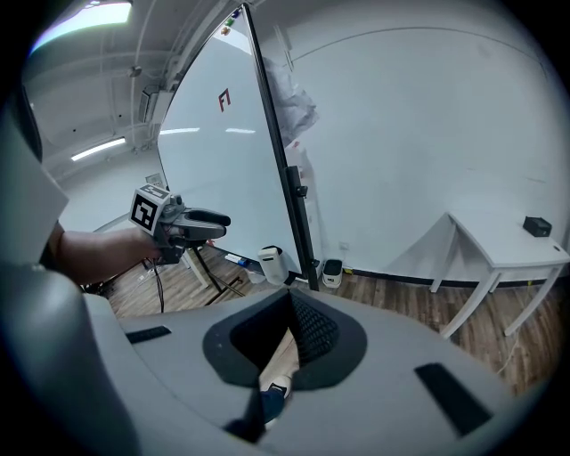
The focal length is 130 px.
The z-distance from the camera to the spot at 378,273 is 1.184 m.
From the viewpoint of this photo, the spot at 329,196 is 1.158 m away.
The spot at 334,191 has a depth from the camera of 1.110 m.
The distance between the camera and the spot at 336,213 comes out to 1.191 m.
The spot at 221,129 sits 0.335 m from the camera.
In the real scene, the spot at 221,129 and the spot at 336,213 are separated by 1.088 m, point to point.
